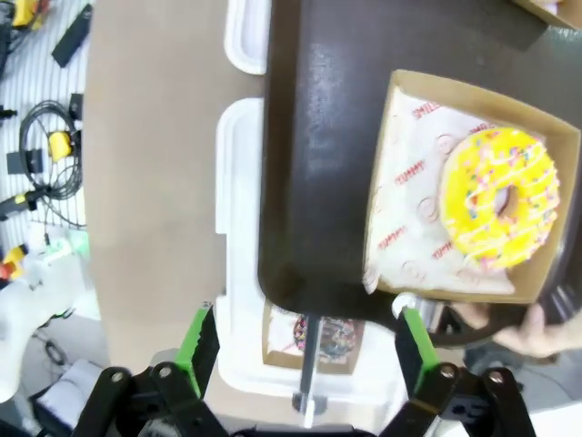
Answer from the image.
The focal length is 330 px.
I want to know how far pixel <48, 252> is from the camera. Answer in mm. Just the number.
620
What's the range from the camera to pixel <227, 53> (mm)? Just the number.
369
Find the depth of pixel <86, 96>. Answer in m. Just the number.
0.429
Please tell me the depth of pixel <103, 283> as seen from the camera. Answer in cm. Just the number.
52.1
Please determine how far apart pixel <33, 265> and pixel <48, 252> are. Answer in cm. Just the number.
5.3
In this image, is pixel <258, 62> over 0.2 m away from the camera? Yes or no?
yes
